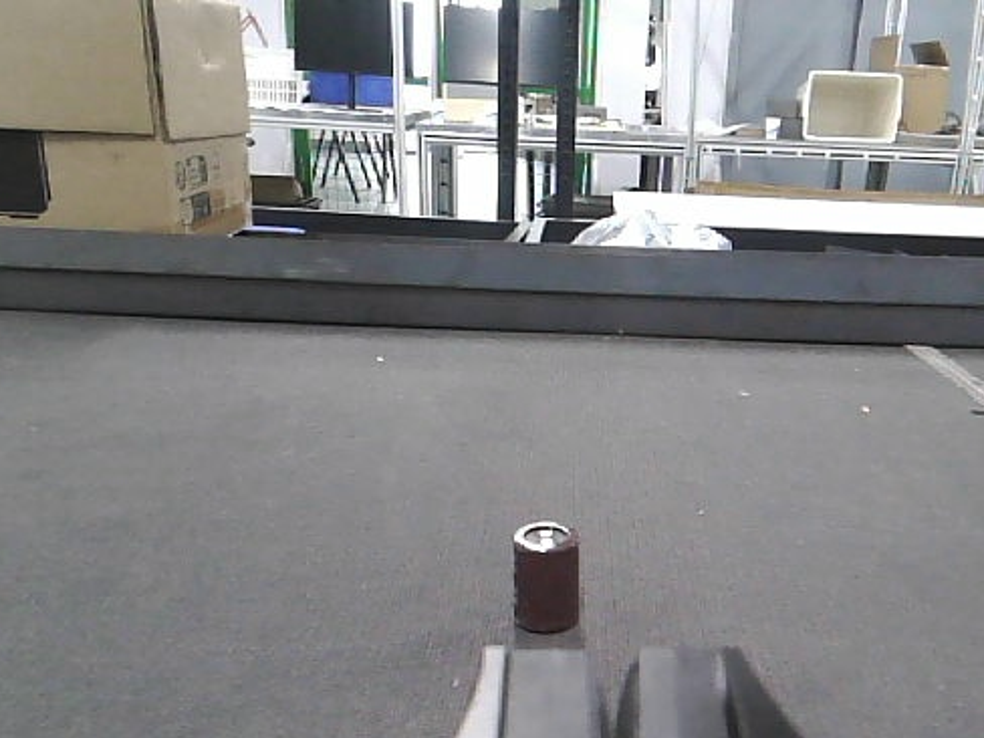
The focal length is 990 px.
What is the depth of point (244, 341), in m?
0.862
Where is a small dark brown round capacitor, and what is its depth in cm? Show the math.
Location: (549, 577)
Opposite edges: (546, 521), (546, 634)
Size in pixels = 634 - 521 = 113 px
True size: about 5.0 cm
Depth = focal length * true size / size in pixels = 990 * 5.0 / 113 = 43.8 cm
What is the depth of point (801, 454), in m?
0.658
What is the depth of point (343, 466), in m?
0.610
